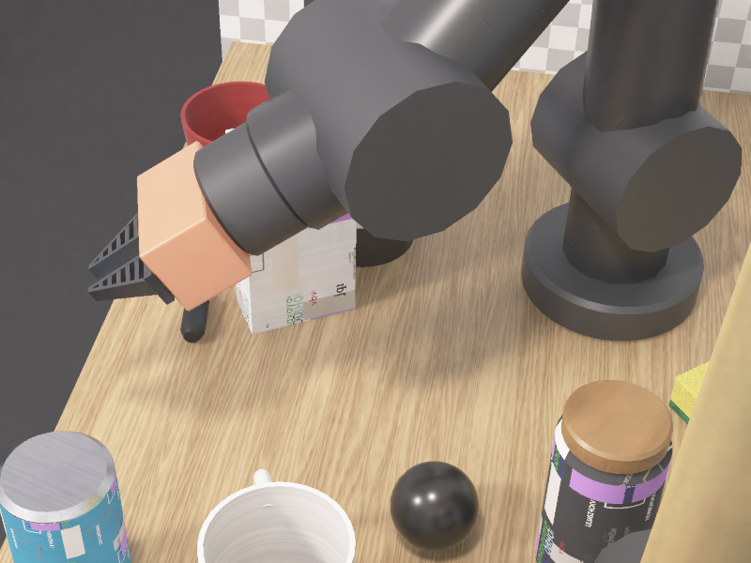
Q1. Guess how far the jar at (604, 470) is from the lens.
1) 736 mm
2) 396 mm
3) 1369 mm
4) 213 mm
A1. 1) 736 mm

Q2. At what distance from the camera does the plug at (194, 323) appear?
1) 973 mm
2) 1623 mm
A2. 1) 973 mm

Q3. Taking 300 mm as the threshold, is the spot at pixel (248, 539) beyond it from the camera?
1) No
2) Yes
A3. 2) Yes

